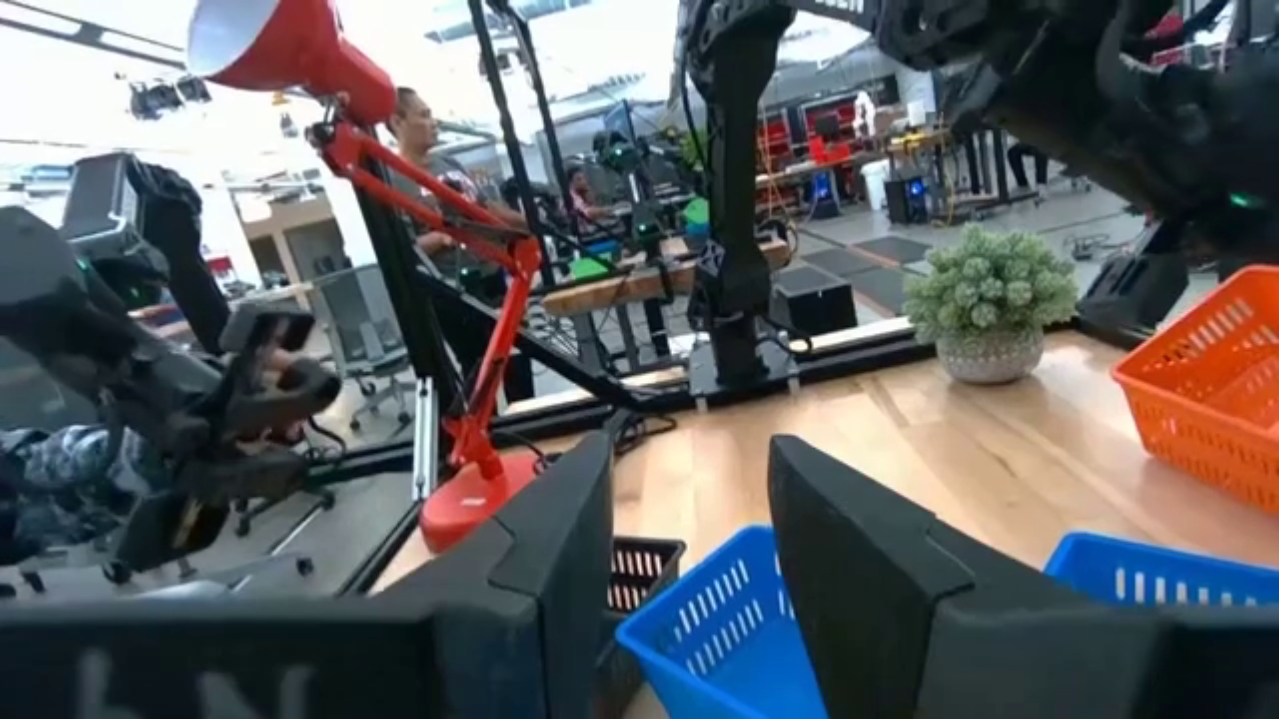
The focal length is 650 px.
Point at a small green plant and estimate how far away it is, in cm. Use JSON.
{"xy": [996, 288], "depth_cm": 57.8}
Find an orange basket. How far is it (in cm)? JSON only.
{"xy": [1196, 378], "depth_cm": 45.1}
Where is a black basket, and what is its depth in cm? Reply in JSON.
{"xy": [646, 558], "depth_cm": 41.1}
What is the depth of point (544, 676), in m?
0.058
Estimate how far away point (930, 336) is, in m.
0.653
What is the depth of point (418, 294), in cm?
79.5
